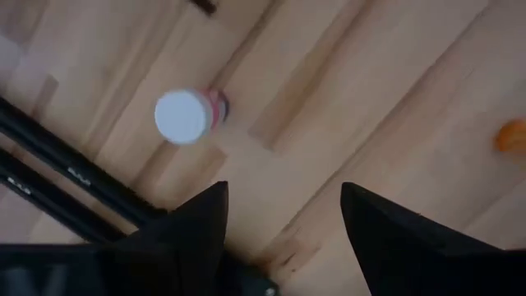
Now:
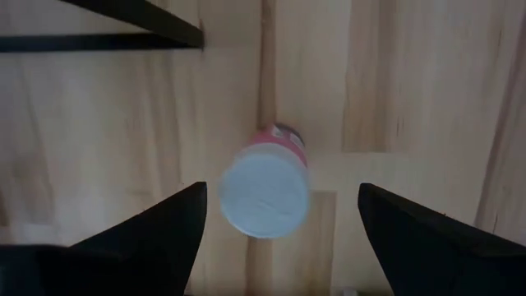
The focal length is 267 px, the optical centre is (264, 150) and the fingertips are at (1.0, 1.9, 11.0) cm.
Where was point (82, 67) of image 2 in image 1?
out of view
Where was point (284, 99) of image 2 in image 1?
[236, 80]
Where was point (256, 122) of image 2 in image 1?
[211, 82]
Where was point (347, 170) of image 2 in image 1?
[242, 146]
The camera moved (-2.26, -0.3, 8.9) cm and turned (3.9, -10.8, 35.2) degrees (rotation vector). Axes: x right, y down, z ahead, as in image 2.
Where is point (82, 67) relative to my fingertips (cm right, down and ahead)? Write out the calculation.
In image 1: out of view, so can't triangulate
Depth ≈ 18.3 cm
Right of the camera ≈ -12.7 cm
Down from the camera ≈ -5.8 cm
From the fingertips = (right, down, depth) - fingertips = (-12.7, -5.8, 18.3) - (1.0, 1.9, 11.0) = (-13.7, -7.7, 7.3) cm
Between the fingers? no
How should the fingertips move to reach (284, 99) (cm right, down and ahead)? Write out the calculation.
In image 1: (236, 80)
Lens distortion: small
Corrected for the turn = (236, 80) rotated by (-3.9, 10.8, -35.2) degrees = (254, 112)
Shift in x = 254 - 284 = -30 px
Pixels from centre = 254 - 264 = -10 px
Depth = (focal length · move right - pixels from centre · move ahead) / shift = (267 · (-2.26) - (-10) · 8.9) / (-30) = (-603.42 - (-89)) / (-30) = -514.42 / (-30) = 17.1 cm
Right of the camera = (x - centre x) · depth / focal length = (284 - 264) · 17.1 / 267 = 1.3 cm
Down from the camera = (y - centre y) · depth / focal length = (99 - 150) · 17.1 / 267 = -3.3 cm
From the fingertips = (right, down, depth) - fingertips = (1.3, -3.3, 17.1) - (1.0, 1.9, 11.0) = (0.3, -5.2, 6.1) cm
Between the fingers? no
